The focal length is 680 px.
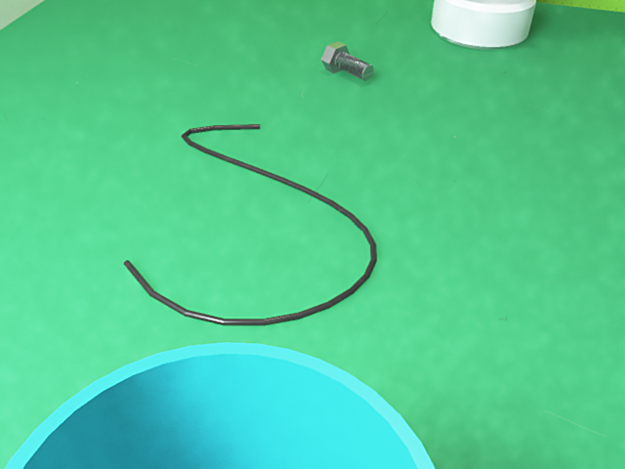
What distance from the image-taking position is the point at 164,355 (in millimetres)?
146

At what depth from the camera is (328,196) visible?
371 millimetres

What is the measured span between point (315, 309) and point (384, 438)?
0.533 ft

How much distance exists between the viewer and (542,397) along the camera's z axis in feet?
0.890

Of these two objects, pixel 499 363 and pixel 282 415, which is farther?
pixel 499 363

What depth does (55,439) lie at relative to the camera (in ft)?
0.435

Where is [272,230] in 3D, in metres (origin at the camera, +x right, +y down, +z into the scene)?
(-0.020, -0.002, 0.347)

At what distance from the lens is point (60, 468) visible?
137 millimetres

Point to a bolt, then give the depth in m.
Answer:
(346, 63), 0.476 m

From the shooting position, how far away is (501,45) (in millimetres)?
525

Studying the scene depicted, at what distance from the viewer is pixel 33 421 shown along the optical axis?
0.834 feet

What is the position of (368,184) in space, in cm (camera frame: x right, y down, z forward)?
(3.2, -2.8, 38.2)

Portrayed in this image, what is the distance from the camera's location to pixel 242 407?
0.524 feet

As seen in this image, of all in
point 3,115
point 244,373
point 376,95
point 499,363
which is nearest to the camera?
point 244,373

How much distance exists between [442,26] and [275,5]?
148mm

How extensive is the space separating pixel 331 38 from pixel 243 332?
0.317 metres

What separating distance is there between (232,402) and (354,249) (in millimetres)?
187

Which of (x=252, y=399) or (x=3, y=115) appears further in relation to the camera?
(x=3, y=115)
